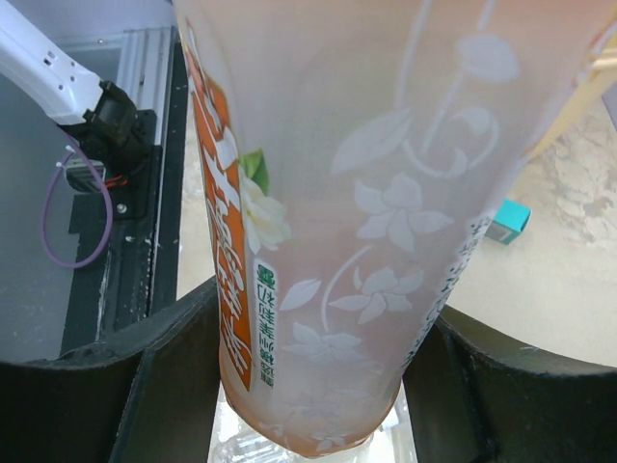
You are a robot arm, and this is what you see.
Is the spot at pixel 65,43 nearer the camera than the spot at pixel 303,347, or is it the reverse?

the spot at pixel 303,347

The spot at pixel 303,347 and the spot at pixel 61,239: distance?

approx. 24.2 in

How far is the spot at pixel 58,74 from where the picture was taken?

approx. 16.6 in

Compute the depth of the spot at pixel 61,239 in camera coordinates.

approx. 22.2 in

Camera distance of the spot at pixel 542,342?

approx. 19.4 in

